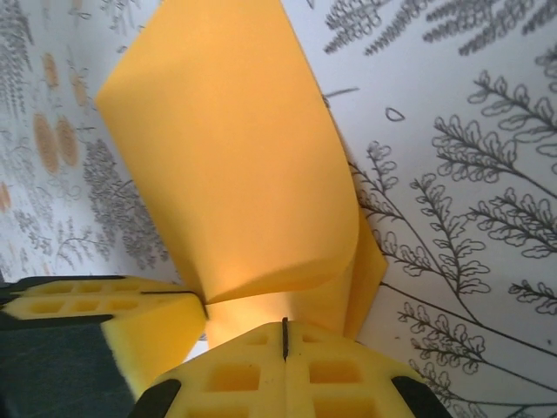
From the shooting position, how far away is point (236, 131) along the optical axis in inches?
4.05

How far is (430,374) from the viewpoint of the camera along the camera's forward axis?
0.263ft

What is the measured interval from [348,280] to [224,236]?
50mm

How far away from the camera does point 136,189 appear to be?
15.6 cm

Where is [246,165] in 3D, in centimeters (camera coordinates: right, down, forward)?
(-1.0, -1.3, 10.3)

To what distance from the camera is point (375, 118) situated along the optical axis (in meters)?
0.07

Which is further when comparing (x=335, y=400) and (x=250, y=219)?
(x=250, y=219)

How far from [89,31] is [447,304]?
0.17m

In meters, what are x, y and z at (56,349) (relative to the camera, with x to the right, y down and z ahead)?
(-0.066, 0.041, 0.098)

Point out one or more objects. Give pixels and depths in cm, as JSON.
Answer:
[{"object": "paper", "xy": [235, 175], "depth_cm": 10.8}]

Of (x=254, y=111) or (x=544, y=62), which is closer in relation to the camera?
(x=544, y=62)

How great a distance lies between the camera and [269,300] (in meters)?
0.11

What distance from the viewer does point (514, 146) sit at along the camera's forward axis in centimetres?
5.9

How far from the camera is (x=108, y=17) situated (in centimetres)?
13.7

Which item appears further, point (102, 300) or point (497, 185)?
point (102, 300)

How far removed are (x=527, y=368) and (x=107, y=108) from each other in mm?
174

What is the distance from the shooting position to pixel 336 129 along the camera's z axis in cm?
8.1

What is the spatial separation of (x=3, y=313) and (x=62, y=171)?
5.37 inches
